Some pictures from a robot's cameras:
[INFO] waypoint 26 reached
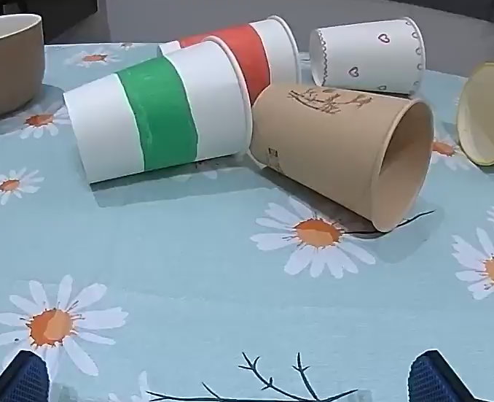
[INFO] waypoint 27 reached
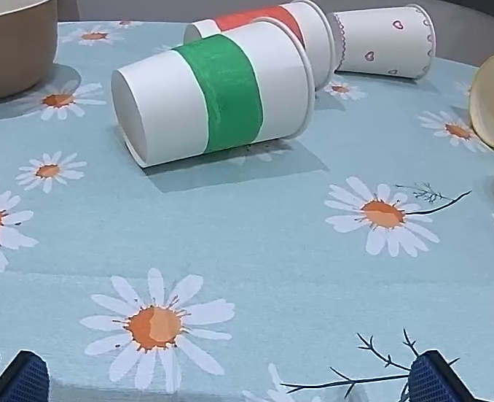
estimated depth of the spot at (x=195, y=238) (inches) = 7.8
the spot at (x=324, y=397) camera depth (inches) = 5.6
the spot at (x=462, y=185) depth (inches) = 10.6
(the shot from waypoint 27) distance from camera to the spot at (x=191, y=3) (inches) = 37.6
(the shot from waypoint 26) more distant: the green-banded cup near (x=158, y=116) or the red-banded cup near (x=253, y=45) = red-banded cup
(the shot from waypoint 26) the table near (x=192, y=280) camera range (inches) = 7.6
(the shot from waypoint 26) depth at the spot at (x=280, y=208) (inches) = 9.5
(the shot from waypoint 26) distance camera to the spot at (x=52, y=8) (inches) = 30.6
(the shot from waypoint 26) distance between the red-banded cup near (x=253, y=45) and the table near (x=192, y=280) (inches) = 7.2
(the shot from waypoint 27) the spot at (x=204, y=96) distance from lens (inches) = 8.4
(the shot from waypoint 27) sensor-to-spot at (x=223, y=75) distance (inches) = 8.5
